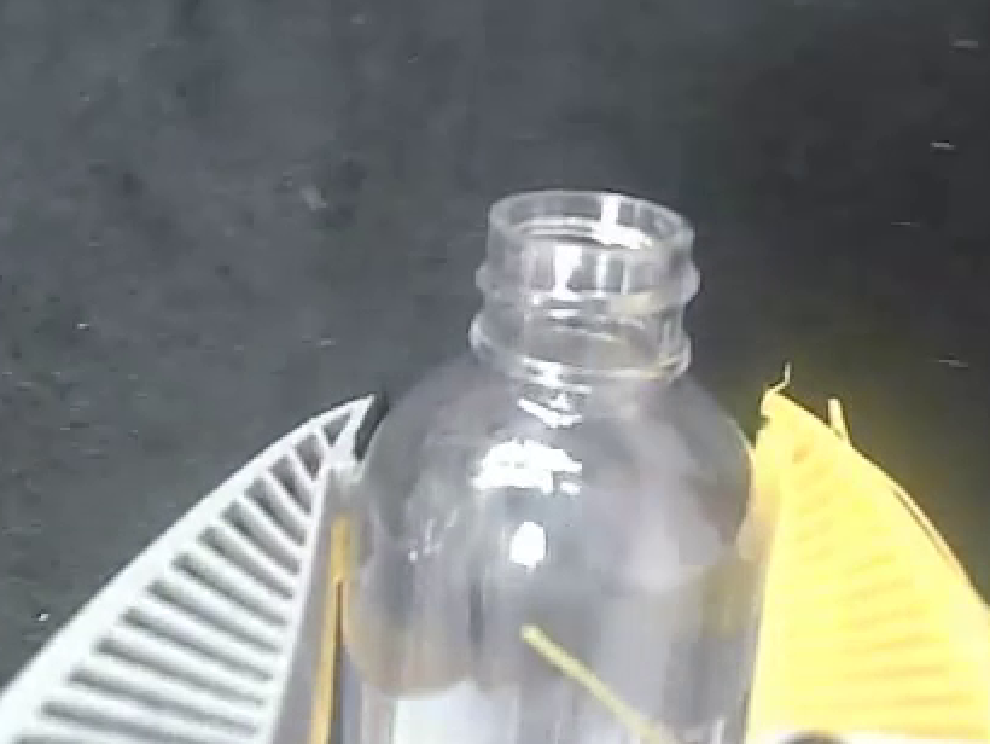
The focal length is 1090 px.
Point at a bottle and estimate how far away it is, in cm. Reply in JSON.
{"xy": [554, 583], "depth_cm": 10.0}
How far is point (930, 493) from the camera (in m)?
0.157
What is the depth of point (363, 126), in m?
0.148
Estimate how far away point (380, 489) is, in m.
0.111
